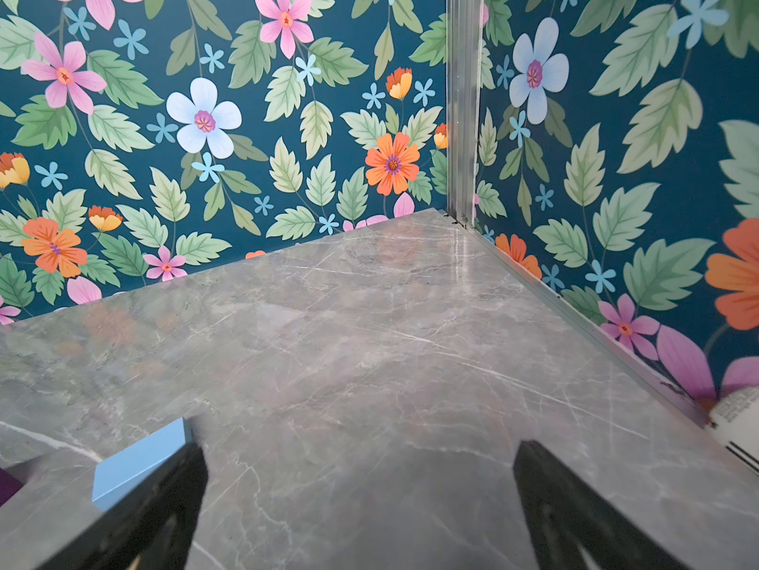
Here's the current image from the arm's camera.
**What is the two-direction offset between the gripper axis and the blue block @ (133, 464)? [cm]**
15.5 centimeters left / 12.3 centimeters down

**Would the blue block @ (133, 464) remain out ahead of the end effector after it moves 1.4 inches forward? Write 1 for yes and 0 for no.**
1

